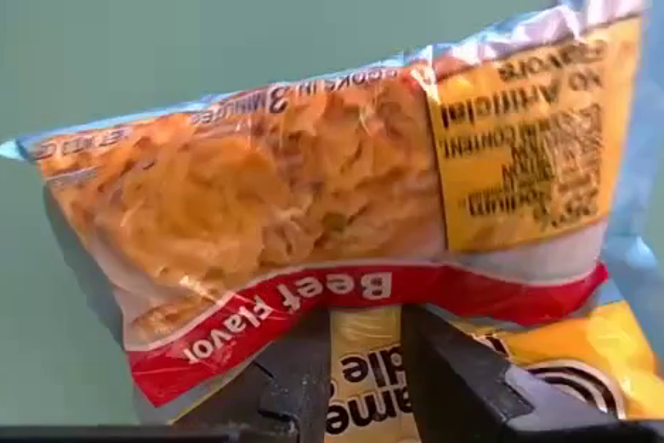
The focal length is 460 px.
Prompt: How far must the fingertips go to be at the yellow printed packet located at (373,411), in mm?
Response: 18

